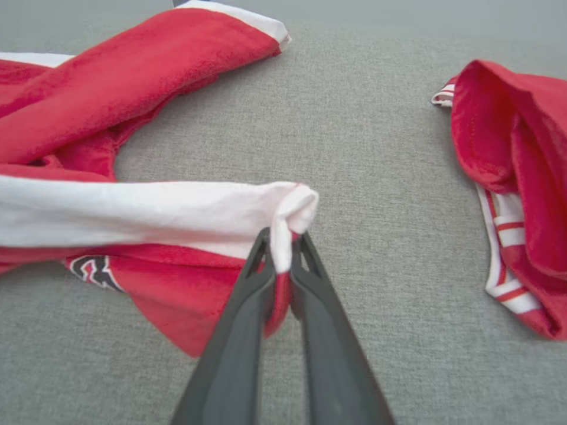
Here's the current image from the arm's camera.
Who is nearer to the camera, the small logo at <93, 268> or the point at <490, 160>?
It looks like the small logo at <93, 268> is nearer.
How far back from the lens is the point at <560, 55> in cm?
About 31 cm from the camera.
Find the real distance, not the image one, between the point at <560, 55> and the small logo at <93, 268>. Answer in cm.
Somewhere around 47 cm.
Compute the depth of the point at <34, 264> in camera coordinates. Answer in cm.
It's about 15 cm away.
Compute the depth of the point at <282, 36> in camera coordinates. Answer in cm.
The camera is 24 cm from the point at <282, 36>.
